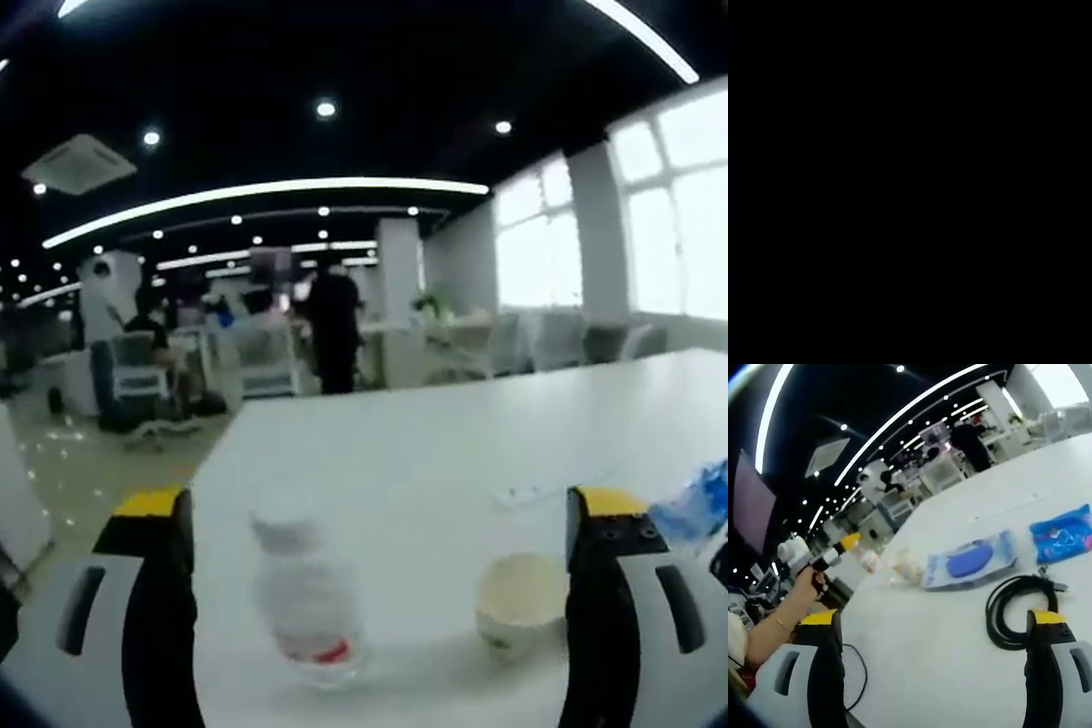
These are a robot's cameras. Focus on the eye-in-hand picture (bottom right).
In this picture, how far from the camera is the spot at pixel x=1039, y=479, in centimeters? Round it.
37 cm
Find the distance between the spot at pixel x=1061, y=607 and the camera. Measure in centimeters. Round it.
12 cm
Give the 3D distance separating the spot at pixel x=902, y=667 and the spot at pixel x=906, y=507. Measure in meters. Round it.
2.86 m
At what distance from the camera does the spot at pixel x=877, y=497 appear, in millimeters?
3596 mm
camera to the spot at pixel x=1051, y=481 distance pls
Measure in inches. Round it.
12 in
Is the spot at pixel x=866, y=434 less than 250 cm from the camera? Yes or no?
no
